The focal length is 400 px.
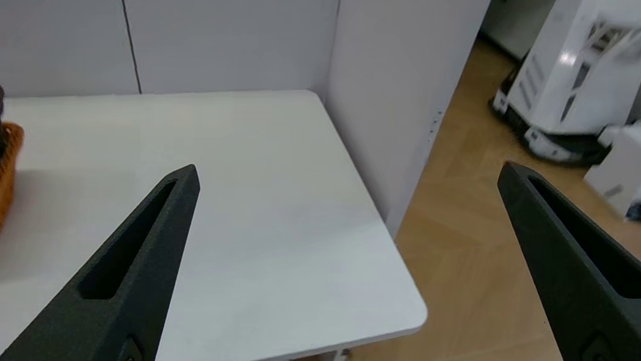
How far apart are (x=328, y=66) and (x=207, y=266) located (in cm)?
55.4

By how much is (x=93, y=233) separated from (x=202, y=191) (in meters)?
0.17

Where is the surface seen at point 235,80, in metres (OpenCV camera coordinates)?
(-0.187, -0.219, 0.864)

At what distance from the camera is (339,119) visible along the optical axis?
868 millimetres

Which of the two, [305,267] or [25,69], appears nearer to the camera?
[305,267]

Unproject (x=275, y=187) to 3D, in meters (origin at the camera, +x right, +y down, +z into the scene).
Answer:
(-0.078, 0.012, 0.675)

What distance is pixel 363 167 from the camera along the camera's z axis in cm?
74.3

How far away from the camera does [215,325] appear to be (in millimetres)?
464

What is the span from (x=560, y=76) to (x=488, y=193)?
2.498 feet

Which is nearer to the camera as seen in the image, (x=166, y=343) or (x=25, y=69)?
(x=166, y=343)

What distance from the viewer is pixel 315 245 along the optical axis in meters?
0.58

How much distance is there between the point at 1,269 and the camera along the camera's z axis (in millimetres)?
481

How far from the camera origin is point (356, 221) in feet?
2.09

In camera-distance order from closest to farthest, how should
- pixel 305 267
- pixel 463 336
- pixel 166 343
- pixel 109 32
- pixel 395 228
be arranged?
pixel 166 343 → pixel 305 267 → pixel 395 228 → pixel 109 32 → pixel 463 336

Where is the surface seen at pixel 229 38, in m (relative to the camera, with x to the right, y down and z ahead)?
(-0.183, -0.287, 0.799)

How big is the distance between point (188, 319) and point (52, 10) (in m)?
0.60

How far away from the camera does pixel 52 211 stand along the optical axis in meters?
0.57

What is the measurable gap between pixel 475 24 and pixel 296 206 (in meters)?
0.36

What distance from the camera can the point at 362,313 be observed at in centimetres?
50.6

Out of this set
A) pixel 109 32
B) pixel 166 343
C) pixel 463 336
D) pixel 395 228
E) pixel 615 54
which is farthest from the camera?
pixel 615 54

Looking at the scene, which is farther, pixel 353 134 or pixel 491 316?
pixel 491 316

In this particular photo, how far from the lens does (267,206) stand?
25.10 inches

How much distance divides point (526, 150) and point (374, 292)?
85.98 inches
